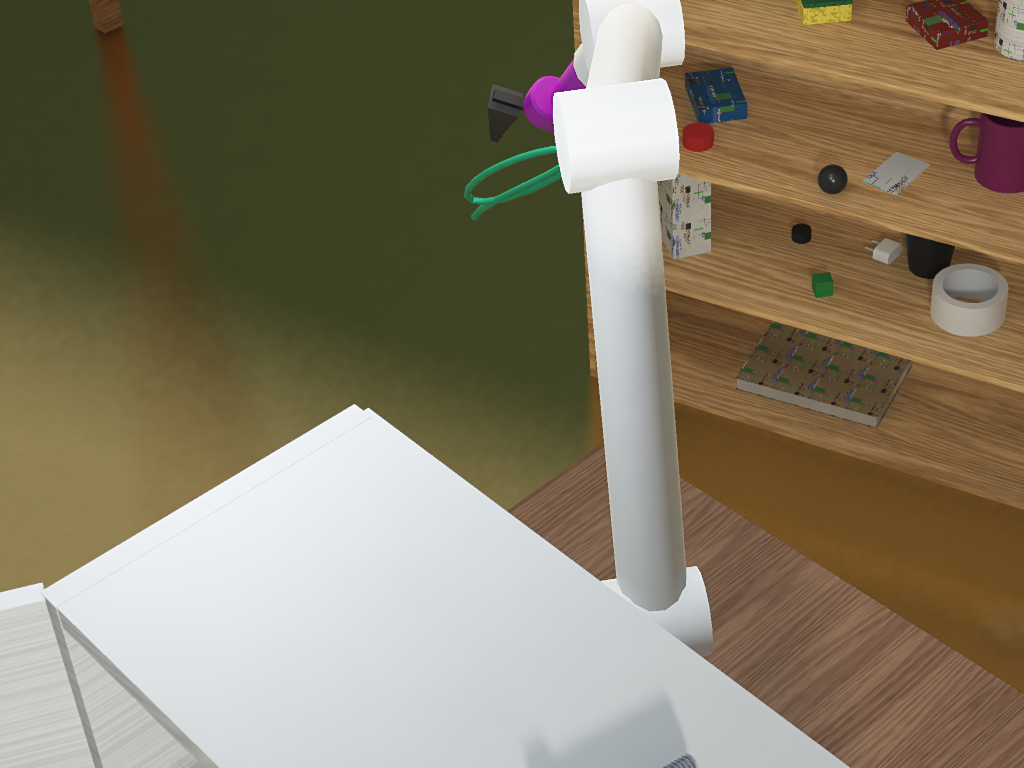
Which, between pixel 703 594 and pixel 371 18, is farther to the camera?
pixel 371 18

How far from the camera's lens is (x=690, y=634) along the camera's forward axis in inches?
60.53

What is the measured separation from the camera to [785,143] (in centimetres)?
283.0

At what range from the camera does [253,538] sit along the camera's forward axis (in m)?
0.995

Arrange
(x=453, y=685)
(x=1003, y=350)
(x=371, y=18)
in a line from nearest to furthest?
(x=453, y=685) → (x=1003, y=350) → (x=371, y=18)

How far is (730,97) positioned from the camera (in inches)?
113.39

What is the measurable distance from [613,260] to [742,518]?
539mm

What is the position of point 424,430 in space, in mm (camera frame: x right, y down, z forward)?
(-130, 69, 3065)

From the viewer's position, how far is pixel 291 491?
1.019 m

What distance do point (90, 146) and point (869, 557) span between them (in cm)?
167.3

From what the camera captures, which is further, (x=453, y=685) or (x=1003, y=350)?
(x=1003, y=350)

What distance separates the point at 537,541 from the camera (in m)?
0.981

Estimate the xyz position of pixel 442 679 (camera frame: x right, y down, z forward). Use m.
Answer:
(-0.031, 0.132, 0.919)

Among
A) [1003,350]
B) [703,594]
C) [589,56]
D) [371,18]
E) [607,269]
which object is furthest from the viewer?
[371,18]

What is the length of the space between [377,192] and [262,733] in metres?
2.688

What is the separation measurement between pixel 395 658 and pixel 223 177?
108.55 inches

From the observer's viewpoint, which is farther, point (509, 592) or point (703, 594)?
point (703, 594)

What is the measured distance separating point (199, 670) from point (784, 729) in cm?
26.3

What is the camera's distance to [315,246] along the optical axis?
343.4cm

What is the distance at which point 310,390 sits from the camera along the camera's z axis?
315.1 centimetres

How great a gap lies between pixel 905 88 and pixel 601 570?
0.958 meters

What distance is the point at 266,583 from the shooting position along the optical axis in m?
0.971

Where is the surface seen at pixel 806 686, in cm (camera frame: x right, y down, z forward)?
(24.8, 25.5, 173.6)
